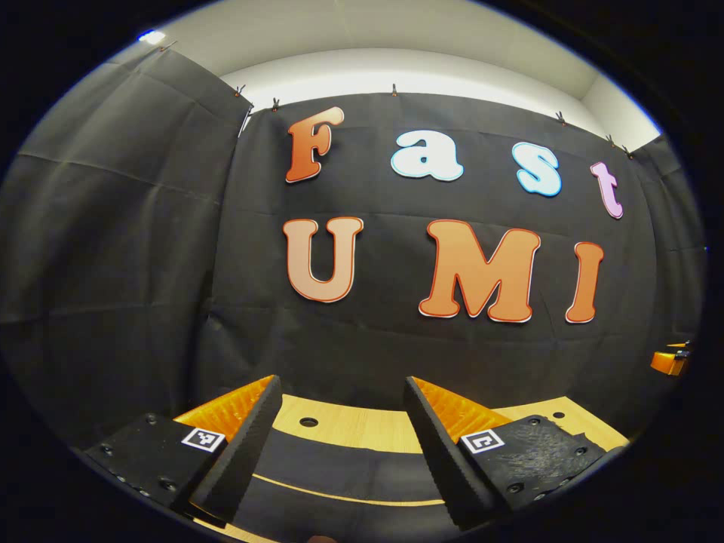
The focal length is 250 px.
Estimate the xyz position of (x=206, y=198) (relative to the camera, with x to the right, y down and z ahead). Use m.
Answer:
(-0.612, -0.337, 0.775)

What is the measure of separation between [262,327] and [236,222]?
49.5 cm

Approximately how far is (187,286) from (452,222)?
921 mm

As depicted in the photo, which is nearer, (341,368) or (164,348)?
(164,348)

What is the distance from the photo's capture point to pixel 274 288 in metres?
0.88

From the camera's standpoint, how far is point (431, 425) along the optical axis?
87mm

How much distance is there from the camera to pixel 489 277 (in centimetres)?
66.1

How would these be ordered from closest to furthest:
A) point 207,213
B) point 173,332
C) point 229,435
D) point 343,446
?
point 229,435
point 343,446
point 173,332
point 207,213

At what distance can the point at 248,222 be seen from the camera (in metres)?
0.87

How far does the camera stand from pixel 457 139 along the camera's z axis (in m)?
0.68

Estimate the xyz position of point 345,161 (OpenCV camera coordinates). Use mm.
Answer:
(-53, -458, 802)

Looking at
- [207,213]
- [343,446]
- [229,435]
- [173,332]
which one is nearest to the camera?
[229,435]

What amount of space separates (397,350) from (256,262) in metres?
0.64

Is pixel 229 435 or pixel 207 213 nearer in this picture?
pixel 229 435

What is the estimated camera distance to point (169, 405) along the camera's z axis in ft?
1.65

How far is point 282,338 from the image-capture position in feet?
2.91

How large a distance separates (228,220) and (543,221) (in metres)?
1.17

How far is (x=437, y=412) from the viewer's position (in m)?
0.10

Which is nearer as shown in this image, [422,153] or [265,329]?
[422,153]

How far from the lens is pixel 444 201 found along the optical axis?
0.70 metres

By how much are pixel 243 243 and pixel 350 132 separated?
659 mm

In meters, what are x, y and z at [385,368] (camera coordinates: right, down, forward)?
(0.085, 0.381, 0.775)

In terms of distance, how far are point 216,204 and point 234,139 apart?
411mm
